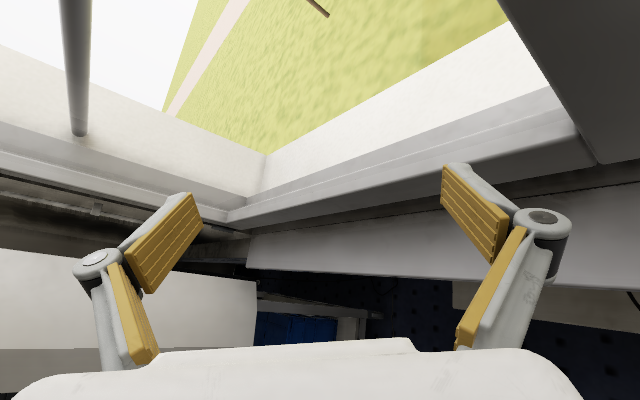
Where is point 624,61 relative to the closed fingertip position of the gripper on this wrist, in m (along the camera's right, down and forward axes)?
(0.186, -0.081, 0.002)

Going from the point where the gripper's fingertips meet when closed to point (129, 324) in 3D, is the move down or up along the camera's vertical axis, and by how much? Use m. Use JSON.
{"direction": "down", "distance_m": 0.039}

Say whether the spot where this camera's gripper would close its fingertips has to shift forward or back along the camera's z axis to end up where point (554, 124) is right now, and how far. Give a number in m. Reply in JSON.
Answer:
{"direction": "forward", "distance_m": 0.096}

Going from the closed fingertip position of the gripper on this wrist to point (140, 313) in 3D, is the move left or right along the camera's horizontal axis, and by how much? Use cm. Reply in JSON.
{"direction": "left", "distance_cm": 6.0}

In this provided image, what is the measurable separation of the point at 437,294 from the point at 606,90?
129.3 cm

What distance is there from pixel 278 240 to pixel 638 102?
2.451ft

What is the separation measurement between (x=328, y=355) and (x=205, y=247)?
1.486 meters

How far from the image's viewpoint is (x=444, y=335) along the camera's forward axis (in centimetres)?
126.0

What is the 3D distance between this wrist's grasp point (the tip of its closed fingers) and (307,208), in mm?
418

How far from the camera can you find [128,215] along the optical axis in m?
0.929

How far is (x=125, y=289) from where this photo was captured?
0.331 feet

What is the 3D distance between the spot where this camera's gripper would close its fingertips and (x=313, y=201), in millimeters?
371

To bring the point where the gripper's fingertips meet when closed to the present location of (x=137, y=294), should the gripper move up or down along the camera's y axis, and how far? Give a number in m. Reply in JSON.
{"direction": "down", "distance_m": 0.044}

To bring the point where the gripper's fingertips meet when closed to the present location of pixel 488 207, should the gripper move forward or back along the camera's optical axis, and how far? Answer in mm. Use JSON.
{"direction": "back", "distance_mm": 55}

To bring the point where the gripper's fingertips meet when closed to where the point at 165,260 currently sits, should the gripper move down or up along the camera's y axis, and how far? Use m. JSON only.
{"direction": "down", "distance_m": 0.032}

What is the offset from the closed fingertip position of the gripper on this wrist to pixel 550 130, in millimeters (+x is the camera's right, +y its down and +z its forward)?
(216, -62, 97)

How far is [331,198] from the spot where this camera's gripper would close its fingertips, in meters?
0.335

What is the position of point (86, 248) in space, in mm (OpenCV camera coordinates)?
(-1837, 381, 2287)

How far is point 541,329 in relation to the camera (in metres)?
1.013

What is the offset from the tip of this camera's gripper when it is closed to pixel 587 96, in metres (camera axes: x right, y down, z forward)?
(0.191, -0.071, 0.033)
